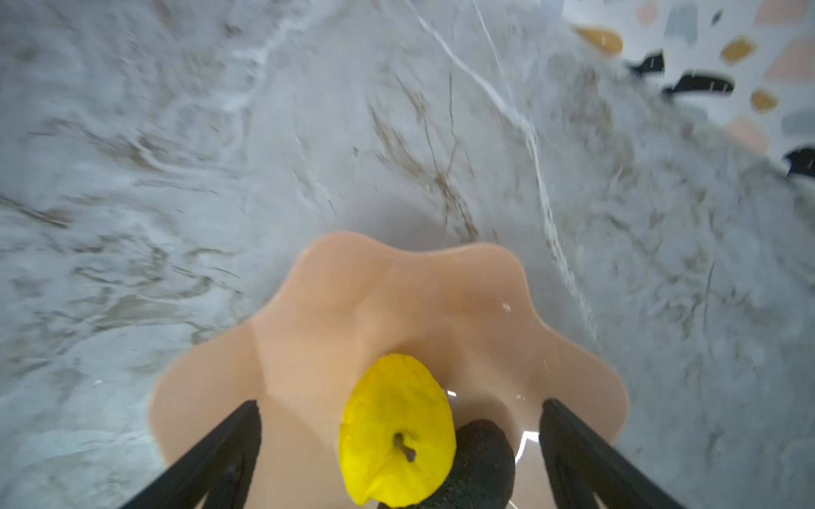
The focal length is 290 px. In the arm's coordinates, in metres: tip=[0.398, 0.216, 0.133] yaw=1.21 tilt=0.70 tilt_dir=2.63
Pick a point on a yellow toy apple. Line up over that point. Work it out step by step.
Yellow toy apple: pixel (397, 432)
Where the gripper would land: (386, 382)
Offset right in the picture ≈ 0.005 m
Offset up in the picture ≈ -0.022 m
Picture right, in the arm's axes = (cos(yaw), sin(yaw)) = (cos(1.21), sin(1.21)) = (0.353, 0.936)
Picture up, in the arm's axes = (-sin(yaw), cos(yaw)) = (-0.936, 0.353)
Move = offset right * picture right + offset up * picture up = 0.005 * (0.353, 0.936) + (-0.022) * (-0.936, 0.353) = (0.022, -0.003) m
Goal = tip + move = (0.398, 0.216) + (0.022, -0.003) = (0.420, 0.213) m
Distance to move = sqrt(0.022^2 + (-0.003)^2) = 0.022 m
Lined up before moving (within 0.02 m)? 0.022 >= 0.02, so no
